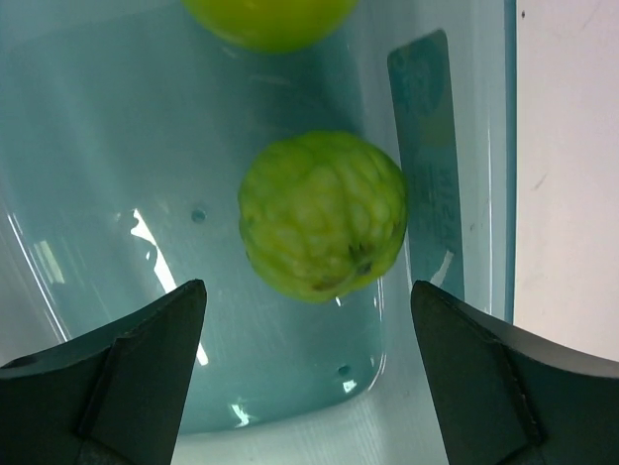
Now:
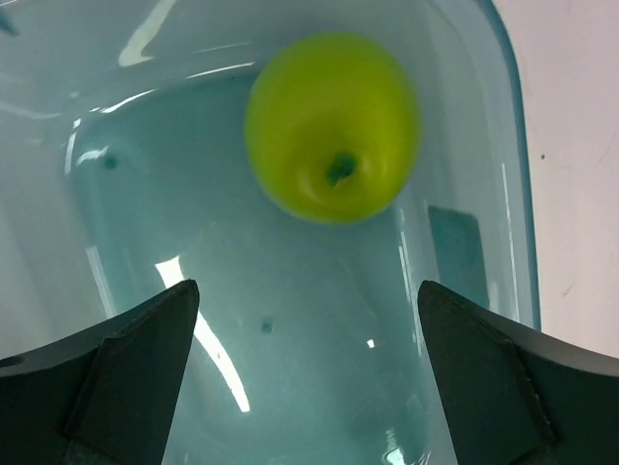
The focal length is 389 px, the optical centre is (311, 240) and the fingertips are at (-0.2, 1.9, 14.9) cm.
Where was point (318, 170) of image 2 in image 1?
out of view
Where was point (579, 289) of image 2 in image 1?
[553, 181]
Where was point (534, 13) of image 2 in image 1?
out of view
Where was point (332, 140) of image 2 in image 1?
out of view
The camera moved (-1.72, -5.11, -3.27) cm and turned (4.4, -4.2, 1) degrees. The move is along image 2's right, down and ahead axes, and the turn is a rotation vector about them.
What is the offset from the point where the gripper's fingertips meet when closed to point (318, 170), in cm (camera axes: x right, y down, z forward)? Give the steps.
In image 1: out of view, so can't triangulate
Depth by eye ≈ 15.7 cm
Right of the camera = (x − centre x) × depth / focal length = (318 − 311) × 15.7 / 389 = 0.3 cm
Down from the camera = (y − centre y) × depth / focal length = (170 − 240) × 15.7 / 389 = -2.8 cm
From the fingertips = (right, down, depth) − fingertips = (0.3, -2.8, 15.7) − (-0.2, 1.9, 14.9) = (0.5, -4.7, 0.8) cm
Between the fingers? no
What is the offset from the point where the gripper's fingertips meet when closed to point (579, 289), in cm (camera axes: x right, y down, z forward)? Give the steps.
In image 1: (553, 181)
Lens distortion: small
Corrected for the turn = (553, 181) rotated by (-4.4, 4.2, -1) degrees = (591, 204)
Shift in y = 204 − 289 = -85 px
Pixels from centre = 204 − 240 = -36 px
Depth = (focal length × move down − pixels from centre × move ahead) / shift = (389 × (-5.11) − (-36) × (-3.27)) / (-85) = (-1987.79 − 117.72) / (-85) = -2105.51 / (-85) = 24.8 cm
Right of the camera ≈ 17.4 cm
Down from the camera ≈ 3.1 cm
From the fingertips = (right, down, depth) − fingertips = (17.4, 3.1, 24.8) − (-0.2, 1.9, 14.9) = (17.6, 1.2, 9.9) cm
Between the fingers? no
